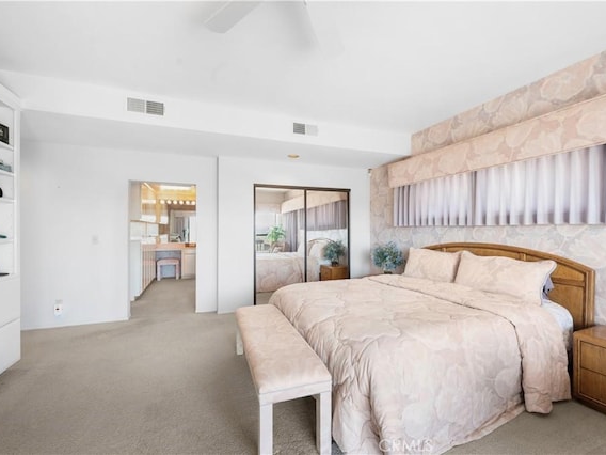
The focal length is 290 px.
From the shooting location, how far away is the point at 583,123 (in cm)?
218

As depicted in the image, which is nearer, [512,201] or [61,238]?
[512,201]

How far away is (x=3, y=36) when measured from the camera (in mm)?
2116

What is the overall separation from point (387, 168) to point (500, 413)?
359 centimetres

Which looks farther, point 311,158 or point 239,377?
point 311,158

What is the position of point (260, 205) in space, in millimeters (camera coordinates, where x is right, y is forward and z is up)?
(-656, 4620, 344)

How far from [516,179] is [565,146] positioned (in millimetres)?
533

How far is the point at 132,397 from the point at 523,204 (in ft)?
12.0

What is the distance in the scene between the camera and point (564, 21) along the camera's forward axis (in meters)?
1.93

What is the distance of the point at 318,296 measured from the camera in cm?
255

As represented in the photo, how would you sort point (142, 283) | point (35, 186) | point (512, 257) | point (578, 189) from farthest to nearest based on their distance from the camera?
point (142, 283) > point (35, 186) > point (512, 257) > point (578, 189)

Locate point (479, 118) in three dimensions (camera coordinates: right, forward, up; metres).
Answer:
(1.97, 3.22, 1.22)

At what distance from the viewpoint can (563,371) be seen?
6.43 feet

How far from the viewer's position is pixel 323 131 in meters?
3.72

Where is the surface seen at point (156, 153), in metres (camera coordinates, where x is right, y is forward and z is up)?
(-2.04, 4.15, 1.04)

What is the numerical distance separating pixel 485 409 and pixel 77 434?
7.98 ft

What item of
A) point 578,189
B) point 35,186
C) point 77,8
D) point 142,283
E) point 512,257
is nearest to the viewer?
point 77,8

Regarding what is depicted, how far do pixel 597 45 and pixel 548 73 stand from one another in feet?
1.26

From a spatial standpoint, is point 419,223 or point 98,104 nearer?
point 98,104

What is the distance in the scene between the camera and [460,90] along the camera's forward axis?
2875 millimetres

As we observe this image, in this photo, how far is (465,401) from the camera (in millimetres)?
1654

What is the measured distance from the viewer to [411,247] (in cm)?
420

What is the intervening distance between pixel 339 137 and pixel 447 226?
5.81 feet
